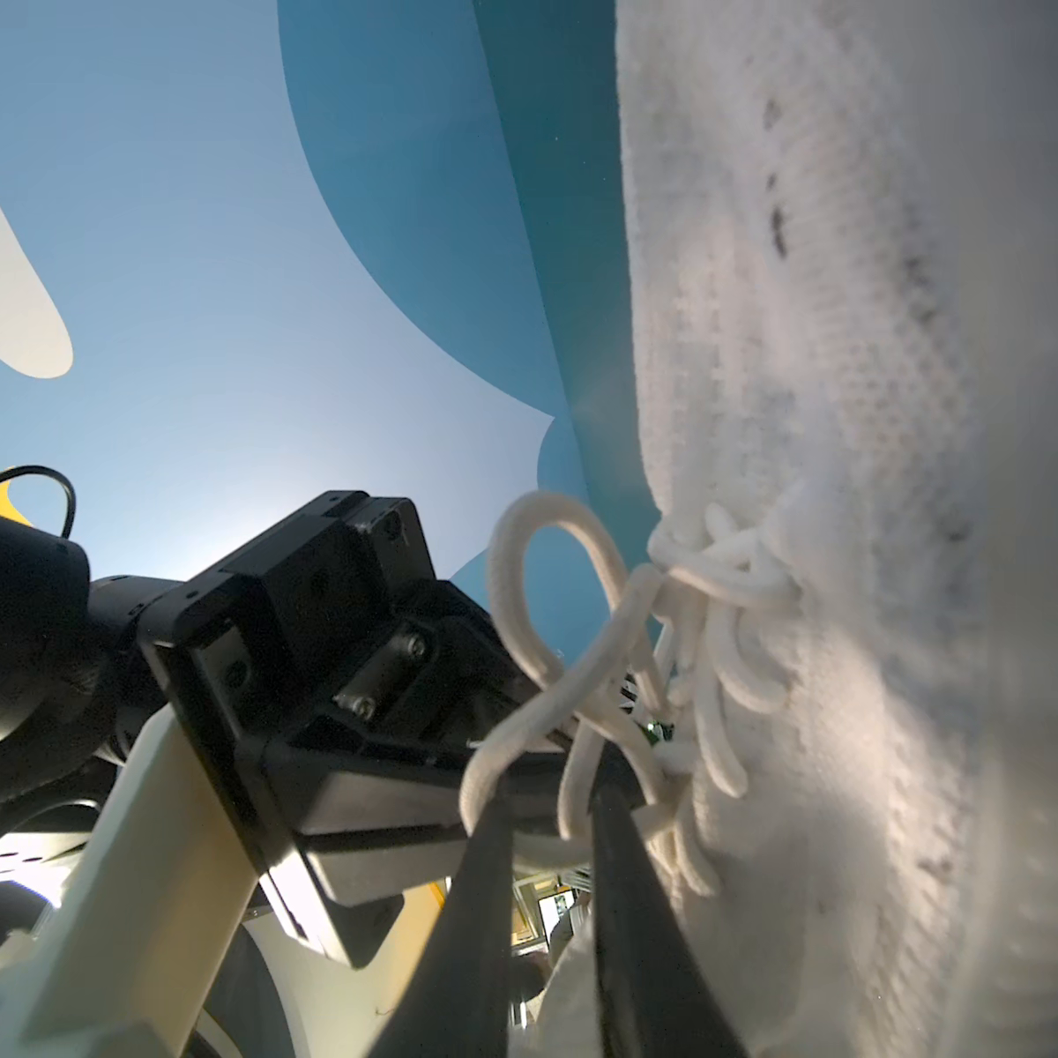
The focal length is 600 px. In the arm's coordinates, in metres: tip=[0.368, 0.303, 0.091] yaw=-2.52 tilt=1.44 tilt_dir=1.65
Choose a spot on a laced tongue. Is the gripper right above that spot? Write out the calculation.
Laced tongue: at (704, 589)
Going straight down, the gripper lands at: (539, 823)
Error right in the picture: about -0.026 m, after correcting for the viewing angle (in raw pixels, the point is right of the landing spot)
Error up in the picture: about -0.001 m
Picture right, in the arm's axes = (cos(yaw), sin(yaw)) = (cos(-2.52), sin(-2.52)) = (-0.813, -0.582)
Picture up, in the arm's axes = (-sin(yaw), cos(yaw)) = (0.582, -0.813)
Move = error right * picture right + error up * picture up = -0.026 * (-0.813, -0.582) + (-0.001) * (0.582, -0.813) = (0.021, 0.016) m
Target = tip + move = (0.368, 0.303) + (0.021, 0.016) = (0.389, 0.319) m
Distance to move = sqrt(0.021^2 + 0.016^2) = 0.026 m
Lined up (within 0.02 m)? 0.026 >= 0.02, so no
